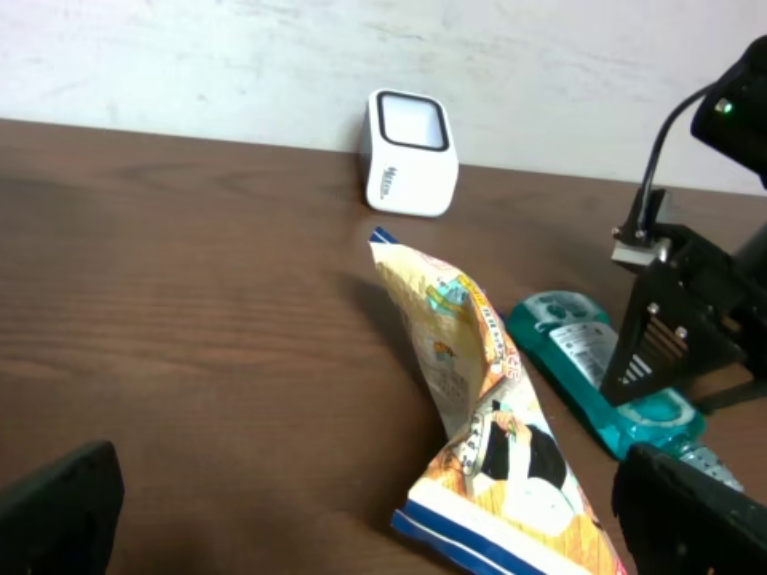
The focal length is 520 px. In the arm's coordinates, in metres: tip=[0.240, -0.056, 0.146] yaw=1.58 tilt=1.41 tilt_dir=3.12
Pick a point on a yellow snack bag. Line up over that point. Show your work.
Yellow snack bag: pixel (500, 510)
Going straight down, the gripper lands: below the image
Gap right in the image ~ 0.079 m
Gap up in the image ~ 0.060 m
Image right, in the arm's axes = (cos(yaw), sin(yaw)) = (cos(1.58), sin(1.58)) = (-0.009, 1.000)
Image up, in the arm's axes = (-sin(yaw), cos(yaw)) = (-1.000, -0.009)
Move = gap right * image right + gap up * image up = 0.079 * (-0.009, 1.000) + 0.060 * (-1.000, -0.009) = (-0.061, 0.078) m
Goal = tip + move = (0.240, -0.056) + (-0.061, 0.078) = (0.179, 0.022) m
Distance to move = sqrt((-0.061)**2 + 0.078**2) = 0.099 m
Lined up before the move (within 0.02 m)? 0.099 >= 0.02, so no
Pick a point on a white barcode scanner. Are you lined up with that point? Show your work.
White barcode scanner: pixel (409, 152)
Going straight down, the gripper lands: below the image
Gap right in the image ~ 0.062 m
Gap up in the image ~ 0.416 m
Image right, in the arm's axes = (cos(yaw), sin(yaw)) = (cos(1.58), sin(1.58)) = (-0.009, 1.000)
Image up, in the arm's axes = (-sin(yaw), cos(yaw)) = (-1.000, -0.009)
Move = gap right * image right + gap up * image up = 0.062 * (-0.009, 1.000) + 0.416 * (-1.000, -0.009) = (-0.417, 0.058) m
Goal = tip + move = (0.240, -0.056) + (-0.417, 0.058) = (-0.177, 0.002) m
Distance to move = sqrt((-0.417)**2 + 0.058**2) = 0.421 m
Lined up (within 0.02 m)? 0.421 >= 0.02, so no
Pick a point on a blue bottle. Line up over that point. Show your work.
Blue bottle: pixel (561, 333)
Going straight down, the gripper lands: below the image
Gap right in the image ~ 0.166 m
Gap up in the image ~ 0.217 m
Image right, in the arm's axes = (cos(yaw), sin(yaw)) = (cos(1.58), sin(1.58)) = (-0.009, 1.000)
Image up, in the arm's axes = (-sin(yaw), cos(yaw)) = (-1.000, -0.009)
Move = gap right * image right + gap up * image up = 0.166 * (-0.009, 1.000) + 0.217 * (-1.000, -0.009) = (-0.218, 0.164) m
Goal = tip + move = (0.240, -0.056) + (-0.218, 0.164) = (0.022, 0.108) m
Distance to move = sqrt((-0.218)**2 + 0.164**2) = 0.273 m
Lined up before the move (within 0.02 m)? 0.273 >= 0.02, so no
